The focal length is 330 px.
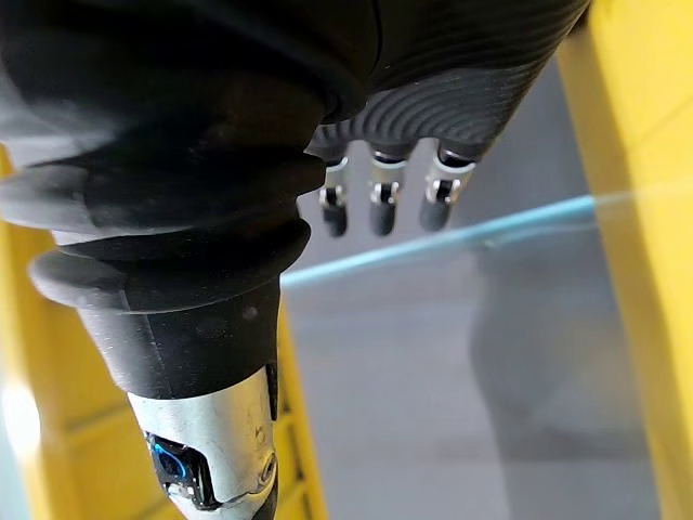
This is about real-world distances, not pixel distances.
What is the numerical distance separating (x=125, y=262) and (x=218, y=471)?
0.06 metres

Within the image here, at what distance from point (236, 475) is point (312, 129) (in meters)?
0.09

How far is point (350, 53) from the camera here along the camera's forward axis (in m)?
0.05

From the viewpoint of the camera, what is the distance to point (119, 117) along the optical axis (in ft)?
0.13

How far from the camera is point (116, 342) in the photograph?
65mm

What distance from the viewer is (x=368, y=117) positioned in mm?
88

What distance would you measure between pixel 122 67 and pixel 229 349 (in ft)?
0.18

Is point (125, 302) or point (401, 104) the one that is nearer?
point (125, 302)

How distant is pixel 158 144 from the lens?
4.5 cm

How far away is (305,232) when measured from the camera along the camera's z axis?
0.08m

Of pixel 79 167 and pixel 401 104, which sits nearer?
pixel 79 167

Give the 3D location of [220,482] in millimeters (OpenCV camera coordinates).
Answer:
(-31, 54, 85)

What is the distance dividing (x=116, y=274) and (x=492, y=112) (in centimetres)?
9.5

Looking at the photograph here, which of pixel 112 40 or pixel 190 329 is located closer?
pixel 112 40

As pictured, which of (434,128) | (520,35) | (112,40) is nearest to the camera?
(112,40)

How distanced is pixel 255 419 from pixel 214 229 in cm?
5.4

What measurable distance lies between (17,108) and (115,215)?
0.051 ft

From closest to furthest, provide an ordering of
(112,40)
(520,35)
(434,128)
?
(112,40) < (520,35) < (434,128)

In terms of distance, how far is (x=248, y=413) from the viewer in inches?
3.27

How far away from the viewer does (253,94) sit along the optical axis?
4.9 centimetres

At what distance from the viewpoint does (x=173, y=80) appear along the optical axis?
0.04 meters

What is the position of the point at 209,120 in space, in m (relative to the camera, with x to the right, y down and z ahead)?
(-0.018, -0.022, 0.046)

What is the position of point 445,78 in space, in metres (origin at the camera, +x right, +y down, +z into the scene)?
(0.025, -0.046, 0.076)
